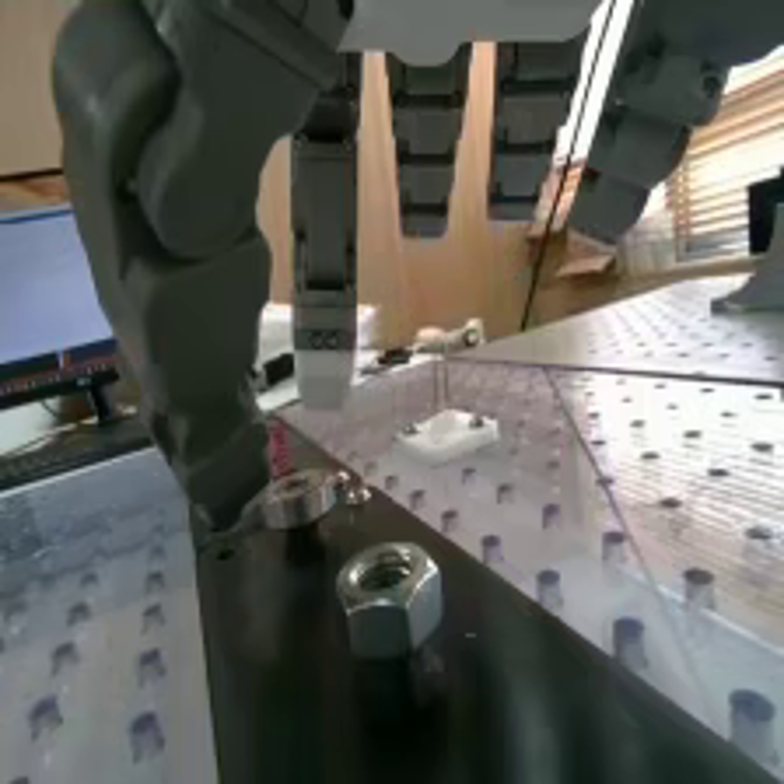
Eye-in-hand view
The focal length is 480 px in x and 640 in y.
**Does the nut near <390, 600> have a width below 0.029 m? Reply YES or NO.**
YES

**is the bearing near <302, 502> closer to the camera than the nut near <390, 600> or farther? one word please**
farther

